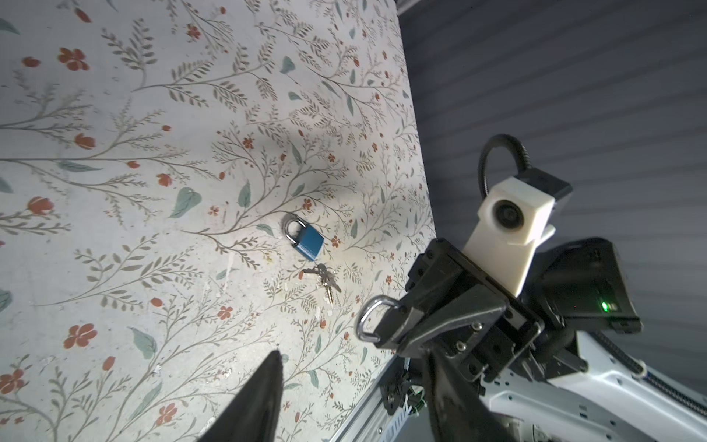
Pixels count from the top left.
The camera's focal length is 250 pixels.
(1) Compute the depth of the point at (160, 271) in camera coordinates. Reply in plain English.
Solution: Looks like 226mm.
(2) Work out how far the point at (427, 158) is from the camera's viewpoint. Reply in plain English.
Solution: The depth is 703mm.
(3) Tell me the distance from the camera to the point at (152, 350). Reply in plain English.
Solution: It's 218mm away.
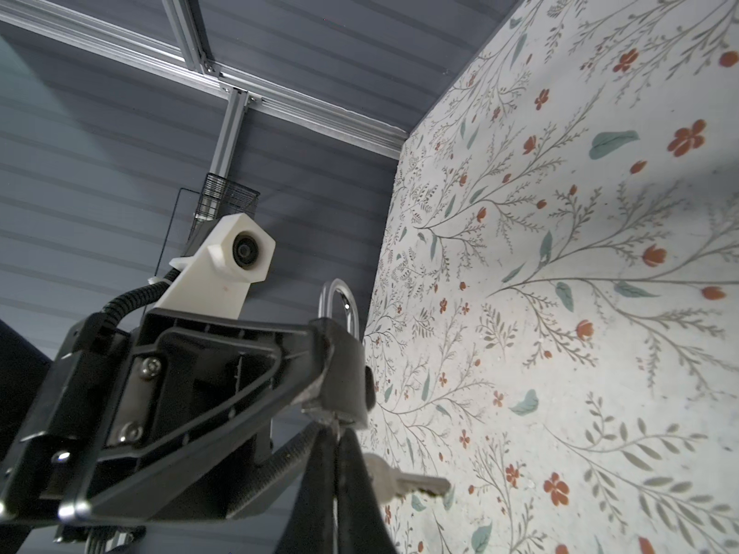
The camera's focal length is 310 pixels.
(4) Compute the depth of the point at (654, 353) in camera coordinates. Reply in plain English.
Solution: Looks like 176mm.
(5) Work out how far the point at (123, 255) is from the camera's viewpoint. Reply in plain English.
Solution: The depth is 566mm.
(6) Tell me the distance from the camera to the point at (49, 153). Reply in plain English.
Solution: It's 540mm away.
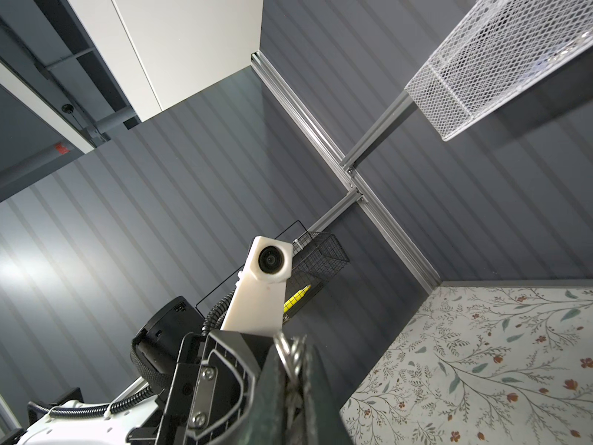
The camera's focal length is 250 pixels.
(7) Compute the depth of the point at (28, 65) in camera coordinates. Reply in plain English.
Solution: Looks like 1897mm.
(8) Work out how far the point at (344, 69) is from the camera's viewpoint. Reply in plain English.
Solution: The depth is 637mm.
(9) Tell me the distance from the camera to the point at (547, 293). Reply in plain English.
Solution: It's 489mm away.
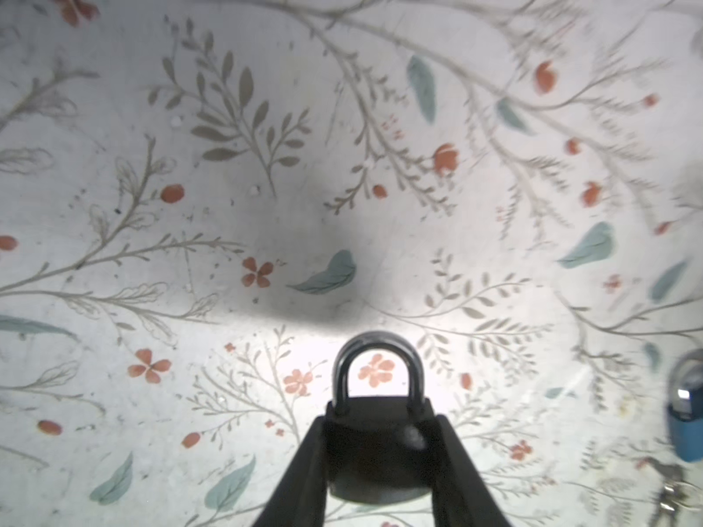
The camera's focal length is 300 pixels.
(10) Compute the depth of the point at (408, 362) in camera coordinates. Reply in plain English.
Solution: Looks like 97mm.
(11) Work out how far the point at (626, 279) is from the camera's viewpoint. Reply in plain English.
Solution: The depth is 146mm.
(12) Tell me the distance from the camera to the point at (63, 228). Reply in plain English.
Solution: It's 110mm away.
